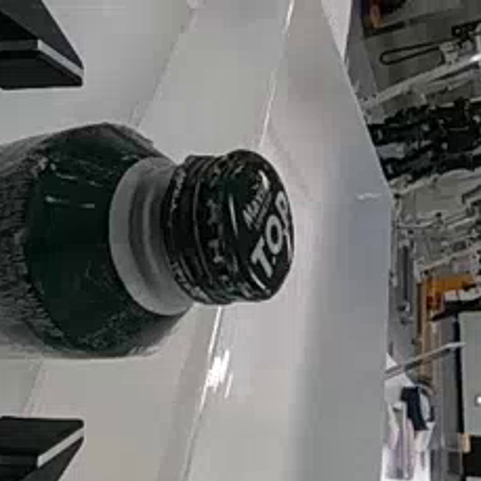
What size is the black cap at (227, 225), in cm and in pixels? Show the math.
Physical span ≈ 3.4 cm
Opposite edges: (219, 158), (236, 300)
Span in the image = √((236 − 219)² + (300 − 158)²) = 143 px
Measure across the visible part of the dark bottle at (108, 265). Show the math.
Physical span ≈ 6.1 cm
Opposite edges: (108, 124), (108, 356)
Span in the image = 356 − 124 = 232 px
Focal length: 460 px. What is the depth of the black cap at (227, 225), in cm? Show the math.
Depth = focal length × physical span ÷ span in the image = 460 × 3.4 ÷ 143 = 10.9 cm
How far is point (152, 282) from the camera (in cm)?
11.0
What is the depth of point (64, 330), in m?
0.108
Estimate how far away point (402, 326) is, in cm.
454.1
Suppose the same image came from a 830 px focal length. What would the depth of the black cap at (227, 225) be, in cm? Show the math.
Depth = focal length × physical span ÷ span in the image = 830 × 3.4 ÷ 143 = 19.7 cm
